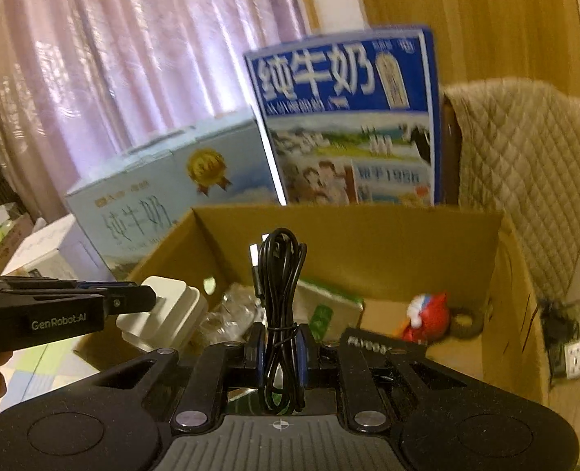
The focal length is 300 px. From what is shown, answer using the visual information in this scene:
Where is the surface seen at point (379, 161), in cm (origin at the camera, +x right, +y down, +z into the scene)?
(10.2, -8.6, 33.4)

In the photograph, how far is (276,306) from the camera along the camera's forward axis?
5.06 inches

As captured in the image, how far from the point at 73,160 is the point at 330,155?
56.31 inches

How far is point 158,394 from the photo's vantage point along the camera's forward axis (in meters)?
0.064

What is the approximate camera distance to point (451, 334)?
26.9 centimetres

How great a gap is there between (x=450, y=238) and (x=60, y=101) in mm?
1576

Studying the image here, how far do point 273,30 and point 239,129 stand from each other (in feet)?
2.949

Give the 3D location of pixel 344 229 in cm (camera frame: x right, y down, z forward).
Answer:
(5.2, -0.6, 28.6)

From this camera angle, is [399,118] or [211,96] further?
[211,96]

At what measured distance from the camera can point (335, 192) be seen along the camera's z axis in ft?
1.289

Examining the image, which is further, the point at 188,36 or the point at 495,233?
the point at 188,36

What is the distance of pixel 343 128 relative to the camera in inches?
13.02

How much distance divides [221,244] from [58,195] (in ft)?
4.947

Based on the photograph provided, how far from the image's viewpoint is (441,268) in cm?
26.9

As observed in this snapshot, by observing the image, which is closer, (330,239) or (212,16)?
(330,239)

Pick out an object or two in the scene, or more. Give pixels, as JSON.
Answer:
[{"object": "coiled black USB cable", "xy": [281, 286]}]

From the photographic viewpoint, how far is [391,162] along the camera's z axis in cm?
32.6

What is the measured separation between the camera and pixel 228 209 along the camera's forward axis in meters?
0.321
